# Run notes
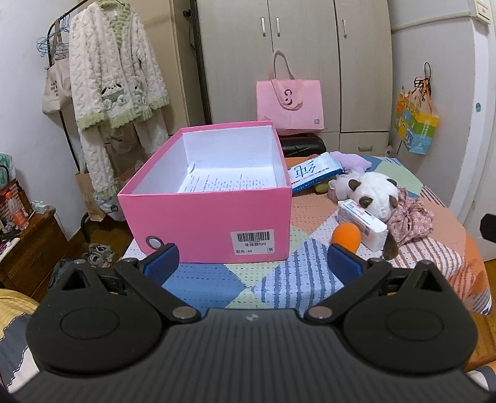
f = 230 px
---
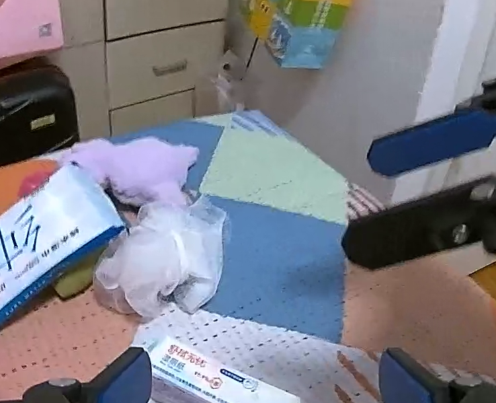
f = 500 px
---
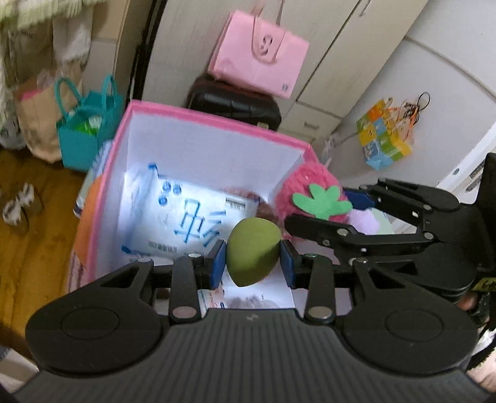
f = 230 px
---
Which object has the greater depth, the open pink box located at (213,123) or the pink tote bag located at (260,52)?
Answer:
The pink tote bag is more distant.
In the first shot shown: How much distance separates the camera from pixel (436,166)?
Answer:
Estimated at 757 mm.
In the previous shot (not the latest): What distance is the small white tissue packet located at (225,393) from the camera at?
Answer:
That's 216 mm.
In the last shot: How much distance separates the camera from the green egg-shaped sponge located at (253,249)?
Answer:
I'd say 142 mm.
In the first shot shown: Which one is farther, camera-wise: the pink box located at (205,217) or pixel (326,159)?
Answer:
Pixel (326,159) is the more distant one.
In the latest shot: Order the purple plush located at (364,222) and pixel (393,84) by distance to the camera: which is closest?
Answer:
The purple plush located at (364,222) sits closer.
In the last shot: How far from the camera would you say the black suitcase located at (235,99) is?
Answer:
I'd estimate 756 mm.
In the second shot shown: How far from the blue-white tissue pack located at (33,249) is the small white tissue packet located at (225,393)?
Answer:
approx 144 mm
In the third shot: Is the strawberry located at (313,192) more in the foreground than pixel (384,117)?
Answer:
Yes.
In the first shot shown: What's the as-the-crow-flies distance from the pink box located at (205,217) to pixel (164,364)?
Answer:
~207 mm
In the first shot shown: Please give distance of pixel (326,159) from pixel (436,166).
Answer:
It comes to 754 mm.
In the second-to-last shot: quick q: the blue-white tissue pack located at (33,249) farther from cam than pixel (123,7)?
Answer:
No.
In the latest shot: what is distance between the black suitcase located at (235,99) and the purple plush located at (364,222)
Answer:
Around 600 mm, point to point.
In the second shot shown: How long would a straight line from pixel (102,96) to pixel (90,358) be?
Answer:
About 994 mm, straight-line.
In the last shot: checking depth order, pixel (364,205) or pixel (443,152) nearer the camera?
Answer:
I'd say pixel (364,205).
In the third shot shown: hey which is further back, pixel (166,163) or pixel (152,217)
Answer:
That's pixel (166,163).
